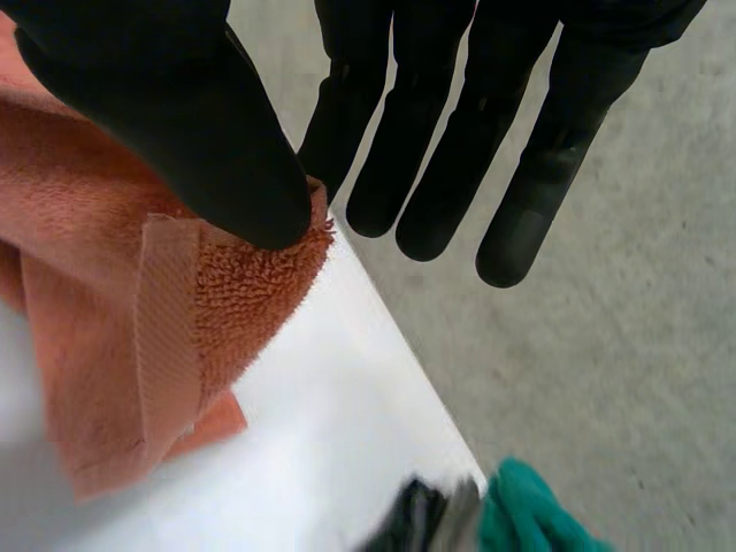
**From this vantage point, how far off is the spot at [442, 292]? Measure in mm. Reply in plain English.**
763 millimeters from the camera.

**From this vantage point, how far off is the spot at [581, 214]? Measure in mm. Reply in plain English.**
666 millimeters from the camera.

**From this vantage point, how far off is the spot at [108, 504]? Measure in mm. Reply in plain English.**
283 millimeters from the camera.

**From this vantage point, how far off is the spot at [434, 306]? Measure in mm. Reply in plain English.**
770 millimeters from the camera.

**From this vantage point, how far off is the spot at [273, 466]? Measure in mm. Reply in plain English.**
402 millimeters from the camera.

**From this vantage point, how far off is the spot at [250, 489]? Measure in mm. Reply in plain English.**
371 millimeters from the camera.

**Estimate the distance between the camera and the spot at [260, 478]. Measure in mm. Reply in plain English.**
Estimated at 384 millimeters.

